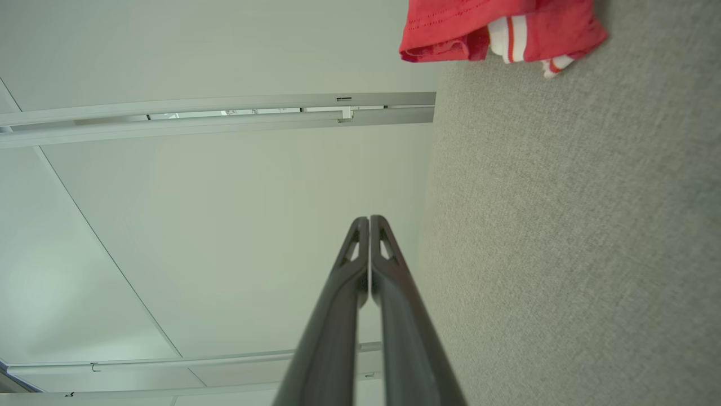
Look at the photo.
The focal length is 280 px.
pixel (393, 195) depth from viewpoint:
79.7cm
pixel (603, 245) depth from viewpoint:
13.4cm
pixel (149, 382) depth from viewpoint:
114.3cm
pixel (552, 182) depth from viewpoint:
16.4cm
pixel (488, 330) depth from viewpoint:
24.6cm
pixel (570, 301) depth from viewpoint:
15.5cm
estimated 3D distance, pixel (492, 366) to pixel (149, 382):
149.3cm
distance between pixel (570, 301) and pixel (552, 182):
6.9cm
